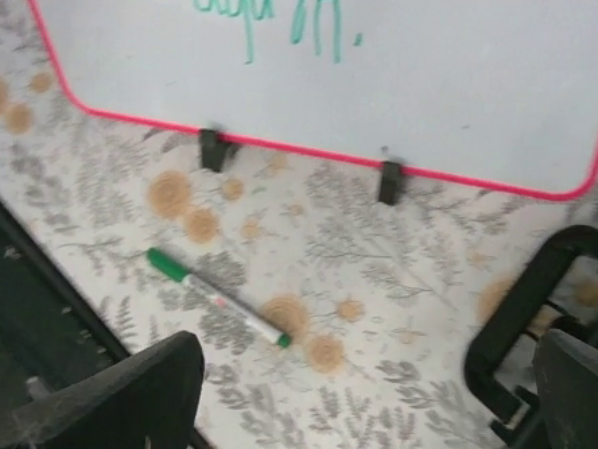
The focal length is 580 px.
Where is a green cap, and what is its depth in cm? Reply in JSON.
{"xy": [173, 270], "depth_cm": 47.0}
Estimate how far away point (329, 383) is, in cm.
44.1
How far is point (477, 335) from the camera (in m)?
0.410
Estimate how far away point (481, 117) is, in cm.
37.4
